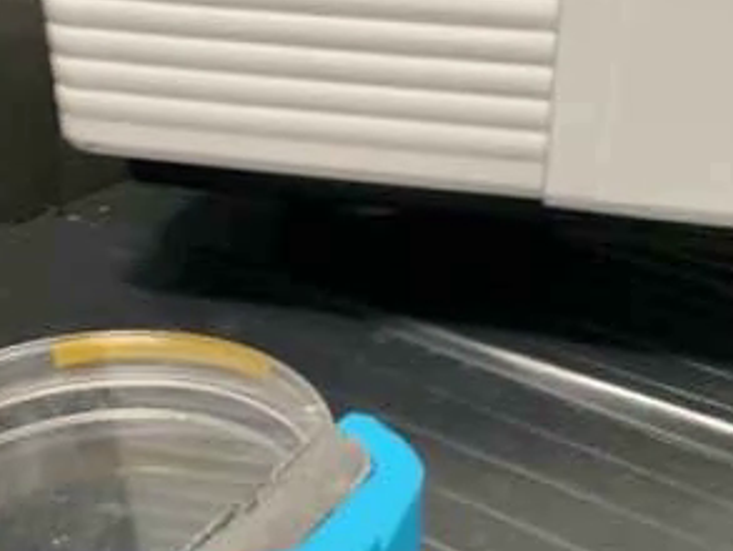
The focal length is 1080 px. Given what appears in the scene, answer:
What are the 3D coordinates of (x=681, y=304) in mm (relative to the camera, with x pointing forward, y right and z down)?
(267, 78, 7)

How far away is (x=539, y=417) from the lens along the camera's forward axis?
225mm

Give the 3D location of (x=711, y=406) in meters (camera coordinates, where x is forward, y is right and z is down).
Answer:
(0.229, 0.074, 0.028)

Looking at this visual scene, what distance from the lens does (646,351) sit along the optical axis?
24.7cm

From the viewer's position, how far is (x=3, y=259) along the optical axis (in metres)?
0.286

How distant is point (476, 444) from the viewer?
21.7cm

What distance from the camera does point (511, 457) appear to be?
21.3cm

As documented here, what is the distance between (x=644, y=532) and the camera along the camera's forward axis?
0.194m

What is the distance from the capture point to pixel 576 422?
8.82 inches

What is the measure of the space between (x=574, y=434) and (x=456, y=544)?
4.2 cm

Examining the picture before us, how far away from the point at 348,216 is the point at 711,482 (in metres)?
0.140

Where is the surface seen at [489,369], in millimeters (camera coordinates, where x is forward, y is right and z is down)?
(241, 27, 21)

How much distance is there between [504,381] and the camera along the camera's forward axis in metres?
0.237

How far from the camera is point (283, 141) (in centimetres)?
25.3
